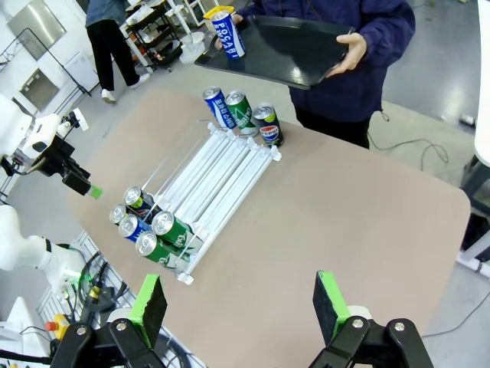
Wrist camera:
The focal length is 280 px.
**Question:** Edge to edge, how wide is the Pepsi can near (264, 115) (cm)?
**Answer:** It measures about 4.5cm.

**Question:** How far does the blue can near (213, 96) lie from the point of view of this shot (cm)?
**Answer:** Estimated at 68.1cm.

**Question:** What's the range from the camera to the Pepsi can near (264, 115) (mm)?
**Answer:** The depth is 610mm.

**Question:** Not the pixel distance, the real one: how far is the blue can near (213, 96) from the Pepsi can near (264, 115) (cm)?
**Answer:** My estimate is 16.2cm.

